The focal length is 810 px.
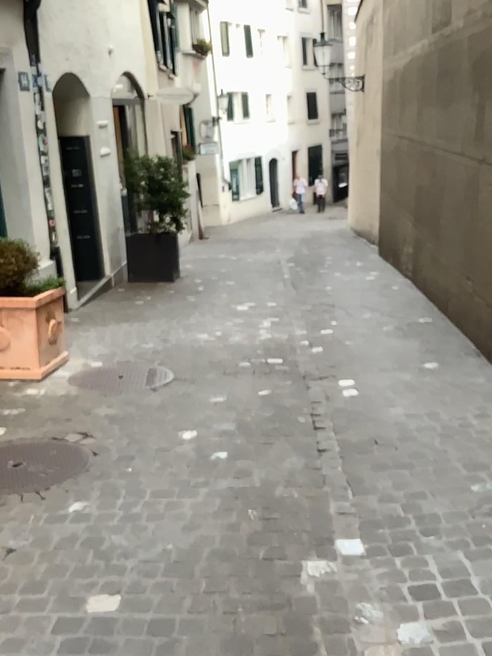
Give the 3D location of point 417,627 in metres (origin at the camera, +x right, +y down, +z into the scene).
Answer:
(0.52, 0.92, 2.48)

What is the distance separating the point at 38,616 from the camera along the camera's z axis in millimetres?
2608

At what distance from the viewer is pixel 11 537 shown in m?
3.17

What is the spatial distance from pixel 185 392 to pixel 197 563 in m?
2.10

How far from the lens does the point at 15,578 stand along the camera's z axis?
9.35 feet

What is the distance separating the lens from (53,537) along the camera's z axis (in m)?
3.16

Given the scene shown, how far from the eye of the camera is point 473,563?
9.25ft

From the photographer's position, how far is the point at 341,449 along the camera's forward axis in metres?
3.96

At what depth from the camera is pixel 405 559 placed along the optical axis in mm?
2886

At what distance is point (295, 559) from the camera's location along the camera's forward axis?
2930mm

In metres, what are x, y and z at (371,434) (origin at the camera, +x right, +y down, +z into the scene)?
(0.64, 0.54, 4.14)

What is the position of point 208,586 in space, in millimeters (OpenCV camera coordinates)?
(-127, 879, 2765)

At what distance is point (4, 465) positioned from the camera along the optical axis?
393cm
